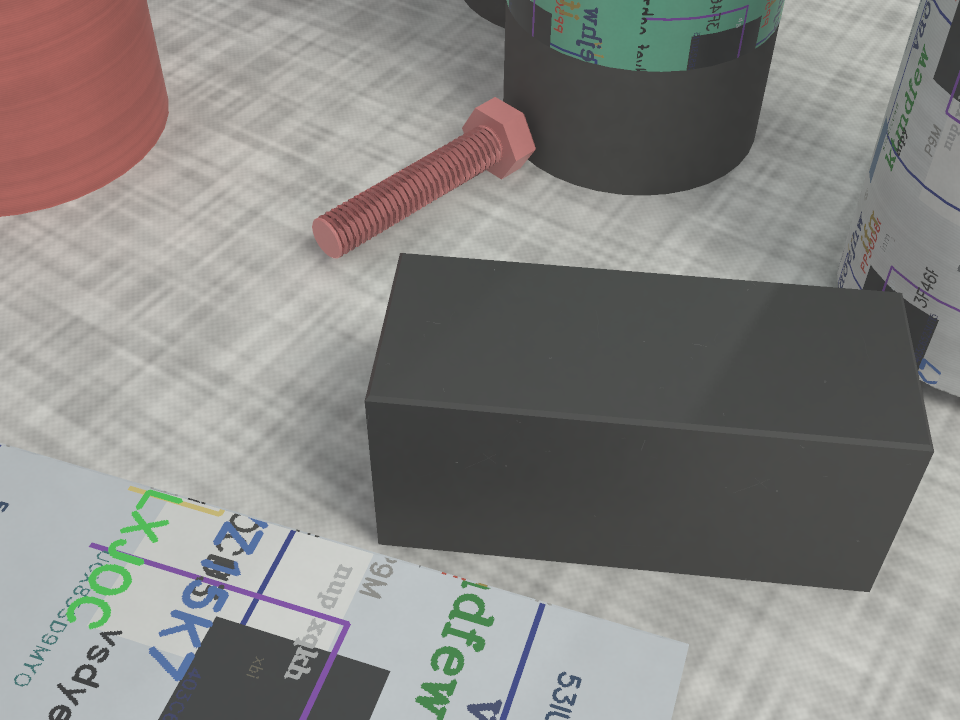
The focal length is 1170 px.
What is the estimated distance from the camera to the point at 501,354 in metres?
0.219

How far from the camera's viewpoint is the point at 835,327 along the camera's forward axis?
8.83 inches

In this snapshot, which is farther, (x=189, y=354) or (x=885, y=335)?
(x=189, y=354)

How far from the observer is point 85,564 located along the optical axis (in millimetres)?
201

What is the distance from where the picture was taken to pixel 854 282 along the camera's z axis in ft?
0.918

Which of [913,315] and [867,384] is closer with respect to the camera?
[867,384]

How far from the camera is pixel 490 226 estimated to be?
31.7 centimetres

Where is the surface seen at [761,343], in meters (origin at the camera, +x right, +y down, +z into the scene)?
(0.053, -0.003, 0.221)

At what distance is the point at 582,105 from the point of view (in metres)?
0.310

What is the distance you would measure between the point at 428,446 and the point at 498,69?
18.6cm

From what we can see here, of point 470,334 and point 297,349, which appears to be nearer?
point 470,334

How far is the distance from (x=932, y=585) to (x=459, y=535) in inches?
3.84

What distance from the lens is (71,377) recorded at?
0.277 metres

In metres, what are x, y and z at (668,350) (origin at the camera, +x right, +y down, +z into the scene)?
(0.035, -0.002, 0.220)

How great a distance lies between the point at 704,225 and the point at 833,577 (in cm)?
11.6

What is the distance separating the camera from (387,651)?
0.622 feet

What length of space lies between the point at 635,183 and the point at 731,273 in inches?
1.56
